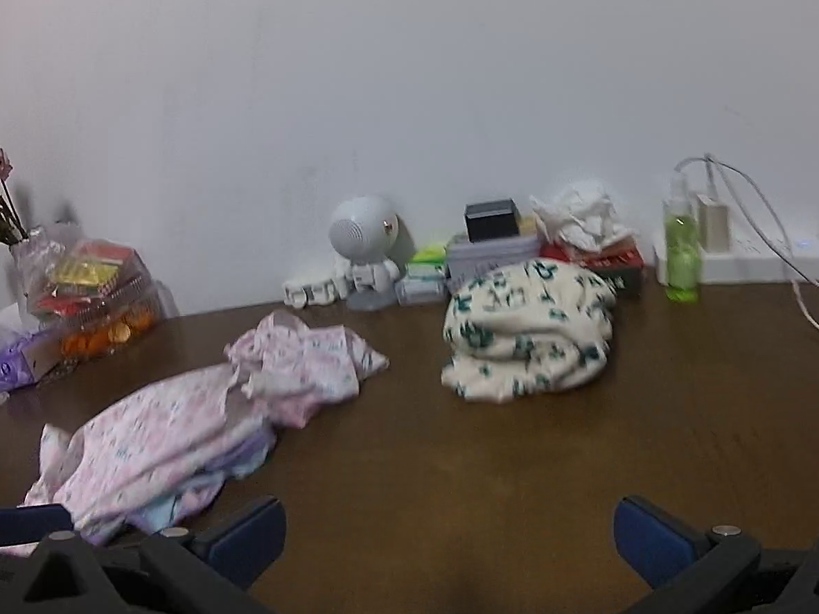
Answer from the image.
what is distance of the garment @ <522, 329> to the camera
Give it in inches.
14.3
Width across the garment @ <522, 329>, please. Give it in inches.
5.0
